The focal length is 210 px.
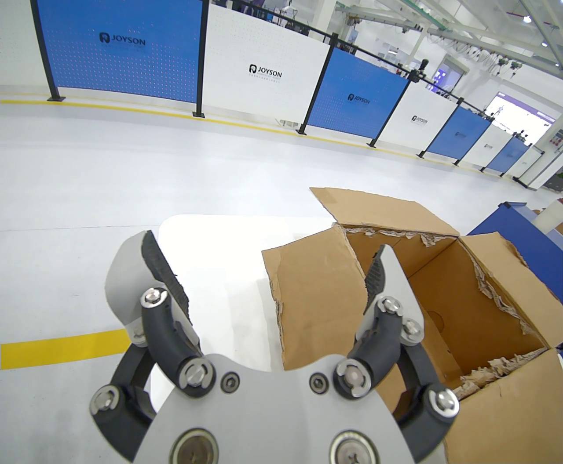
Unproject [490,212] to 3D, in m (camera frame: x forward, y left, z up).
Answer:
(3.218, -3.550, 0.403)

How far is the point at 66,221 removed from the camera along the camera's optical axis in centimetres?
107.3

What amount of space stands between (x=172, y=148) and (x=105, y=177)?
65.5cm

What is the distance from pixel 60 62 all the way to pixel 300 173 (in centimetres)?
252.9

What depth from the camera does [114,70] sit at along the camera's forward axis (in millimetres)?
1936

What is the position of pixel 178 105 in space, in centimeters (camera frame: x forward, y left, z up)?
(236.5, 109.4, 152.8)

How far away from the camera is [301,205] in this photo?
5.939 ft

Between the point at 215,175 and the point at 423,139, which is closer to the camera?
the point at 215,175

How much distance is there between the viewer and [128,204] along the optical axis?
128.2 cm

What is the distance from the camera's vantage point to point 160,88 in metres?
2.186

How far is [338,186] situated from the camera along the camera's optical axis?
225.4 cm

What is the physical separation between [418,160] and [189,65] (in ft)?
13.968

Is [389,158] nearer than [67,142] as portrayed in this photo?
No

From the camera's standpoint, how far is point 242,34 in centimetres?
208.7

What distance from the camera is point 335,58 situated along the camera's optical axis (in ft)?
8.383

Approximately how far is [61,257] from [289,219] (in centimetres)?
113.7

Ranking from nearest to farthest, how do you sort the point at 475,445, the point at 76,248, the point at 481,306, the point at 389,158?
the point at 475,445 < the point at 481,306 < the point at 76,248 < the point at 389,158

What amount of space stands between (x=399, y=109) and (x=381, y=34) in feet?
9.611

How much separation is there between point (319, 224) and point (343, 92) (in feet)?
10.547

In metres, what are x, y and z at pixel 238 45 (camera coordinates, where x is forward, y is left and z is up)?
(2.140, 0.377, 2.052)

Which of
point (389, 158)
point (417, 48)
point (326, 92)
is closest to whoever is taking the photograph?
point (326, 92)

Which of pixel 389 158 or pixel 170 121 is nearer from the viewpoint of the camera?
pixel 170 121

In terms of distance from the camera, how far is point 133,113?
6.838 feet
